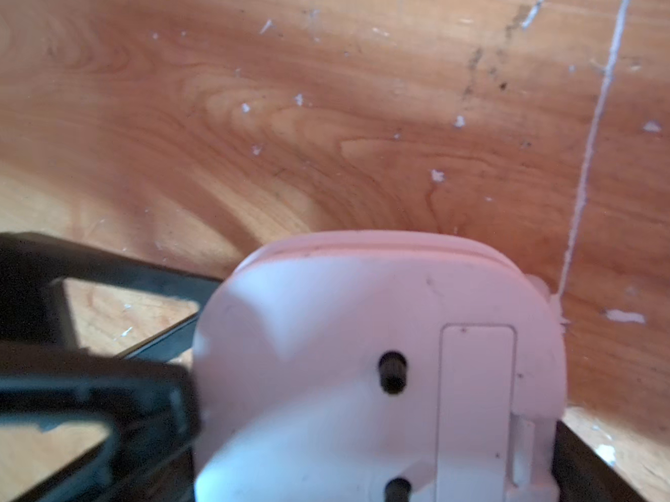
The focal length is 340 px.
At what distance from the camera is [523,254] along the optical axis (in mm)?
107

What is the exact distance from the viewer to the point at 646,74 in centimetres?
8.8

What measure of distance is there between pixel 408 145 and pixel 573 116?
5.4cm

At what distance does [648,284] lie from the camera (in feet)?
0.301

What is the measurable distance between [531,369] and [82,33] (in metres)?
0.259

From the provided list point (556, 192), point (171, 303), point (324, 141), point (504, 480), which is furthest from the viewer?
point (171, 303)

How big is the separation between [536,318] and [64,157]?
255mm

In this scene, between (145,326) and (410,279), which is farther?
(145,326)

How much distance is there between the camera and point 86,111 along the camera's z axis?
20.6 cm

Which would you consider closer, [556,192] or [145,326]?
[556,192]

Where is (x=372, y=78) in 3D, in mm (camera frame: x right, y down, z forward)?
(15, -61, 127)

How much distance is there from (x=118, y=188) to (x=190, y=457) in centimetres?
15.6

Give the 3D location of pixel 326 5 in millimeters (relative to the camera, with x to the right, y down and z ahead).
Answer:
(-2, -89, 133)

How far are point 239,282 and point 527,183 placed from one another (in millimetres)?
93

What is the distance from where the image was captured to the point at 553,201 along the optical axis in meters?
0.102

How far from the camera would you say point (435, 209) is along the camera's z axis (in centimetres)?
12.0

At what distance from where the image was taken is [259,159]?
154mm

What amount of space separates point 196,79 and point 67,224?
122mm

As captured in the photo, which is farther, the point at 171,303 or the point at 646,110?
the point at 171,303

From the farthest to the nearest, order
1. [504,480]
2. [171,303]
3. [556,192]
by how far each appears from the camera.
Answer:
[171,303] > [556,192] > [504,480]

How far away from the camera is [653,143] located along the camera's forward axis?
3.48 inches

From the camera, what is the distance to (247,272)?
3.47 inches

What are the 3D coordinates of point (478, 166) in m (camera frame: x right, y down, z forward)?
(0.050, -0.027, 0.112)
